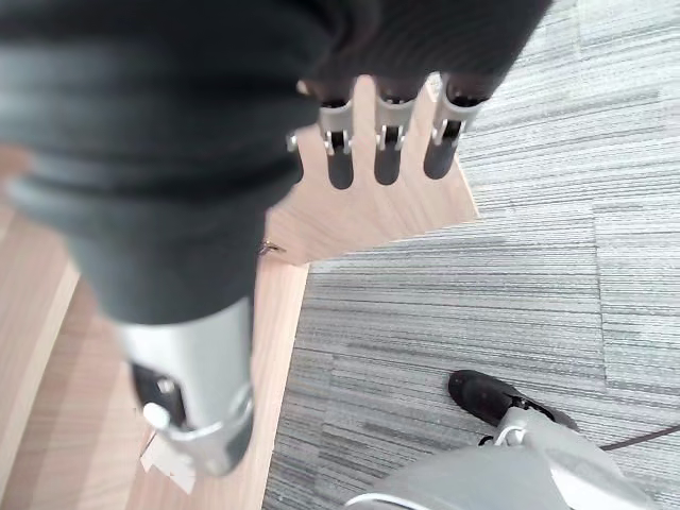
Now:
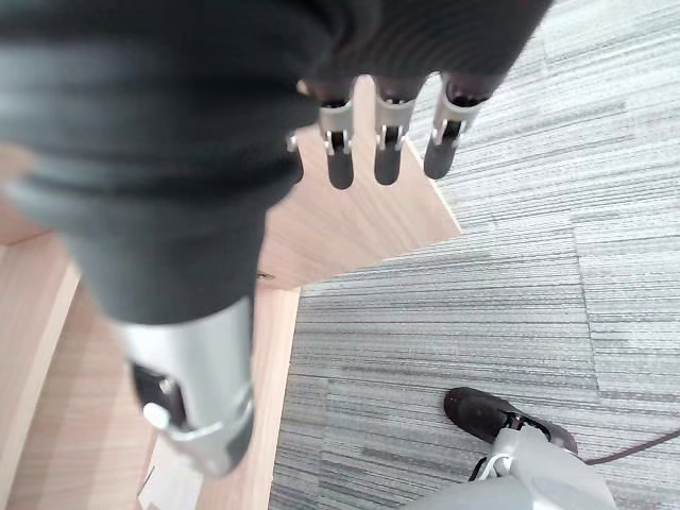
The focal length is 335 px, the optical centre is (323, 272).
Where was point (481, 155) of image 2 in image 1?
[505, 138]
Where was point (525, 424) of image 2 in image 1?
[530, 408]
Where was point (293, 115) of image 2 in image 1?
on the gripper
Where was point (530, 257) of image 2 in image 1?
[547, 245]
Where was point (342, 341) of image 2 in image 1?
[349, 319]
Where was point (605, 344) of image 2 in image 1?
[616, 335]
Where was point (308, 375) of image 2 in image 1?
[313, 350]
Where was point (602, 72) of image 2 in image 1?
[637, 59]
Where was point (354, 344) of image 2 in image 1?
[361, 323]
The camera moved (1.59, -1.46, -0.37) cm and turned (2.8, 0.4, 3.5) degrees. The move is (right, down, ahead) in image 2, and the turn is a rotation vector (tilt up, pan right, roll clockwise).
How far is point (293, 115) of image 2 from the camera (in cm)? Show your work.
In image 1: it moves with the camera, so can't triangulate
Estimated depth ~ 6.2 cm
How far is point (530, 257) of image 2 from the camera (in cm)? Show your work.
In image 1: (547, 245)
Lens distortion: small
Without the rotation = (547, 245) rotated by (-2.8, -0.4, -3.5) degrees = (541, 248)
Disparity in x = 541 - 530 = 11 px
Pixels from centre = 541 - 323 = 218 px
Depth = (focal length * move right - pixels from centre * move ahead) / disparity = (335 * 1.59 - 218 * (-0.37)) / 11 = (532.65 - (-80.66)) / 11 = 613.31 / 11 = 55.8 cm
